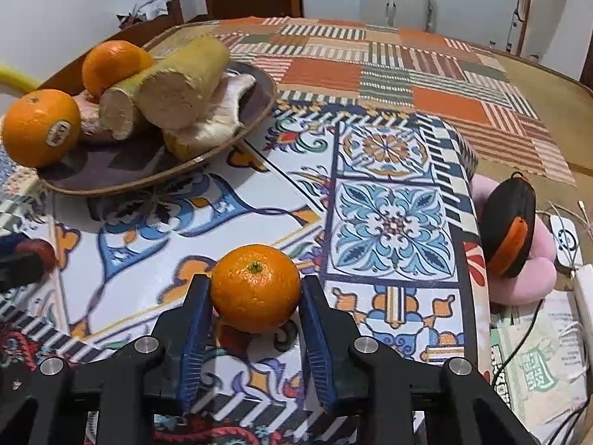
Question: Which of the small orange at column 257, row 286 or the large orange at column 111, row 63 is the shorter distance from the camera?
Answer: The small orange.

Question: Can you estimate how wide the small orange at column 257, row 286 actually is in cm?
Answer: 3.2 cm.

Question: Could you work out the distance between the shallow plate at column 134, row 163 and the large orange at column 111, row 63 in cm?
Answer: 7.4 cm.

